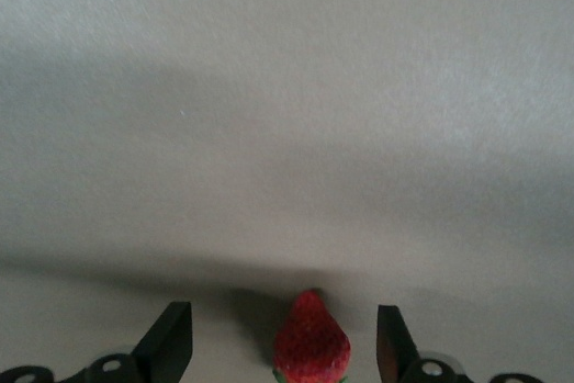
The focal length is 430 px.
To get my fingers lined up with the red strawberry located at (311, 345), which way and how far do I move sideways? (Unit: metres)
0.010 m right

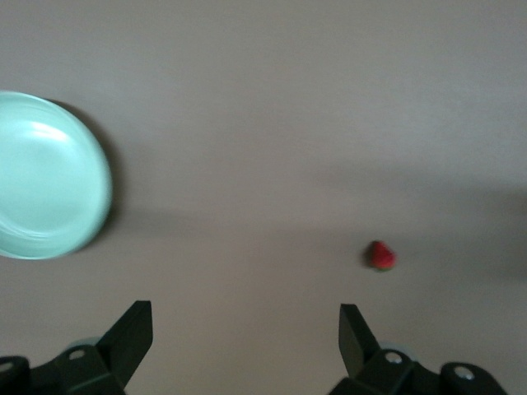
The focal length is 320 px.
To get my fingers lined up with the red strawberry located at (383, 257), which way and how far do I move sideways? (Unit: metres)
0.160 m right

